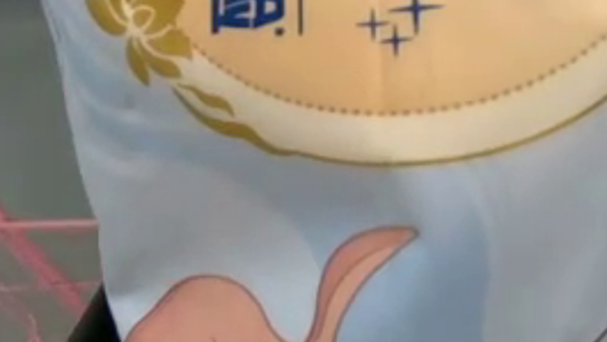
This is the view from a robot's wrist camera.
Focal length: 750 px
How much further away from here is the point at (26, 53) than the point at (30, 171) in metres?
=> 0.38 m.
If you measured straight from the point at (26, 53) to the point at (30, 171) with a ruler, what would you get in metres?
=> 0.54 m.
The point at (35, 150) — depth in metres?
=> 2.04 m.
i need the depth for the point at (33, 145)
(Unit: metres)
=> 2.06 m.
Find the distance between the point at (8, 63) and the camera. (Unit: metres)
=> 2.34 m.
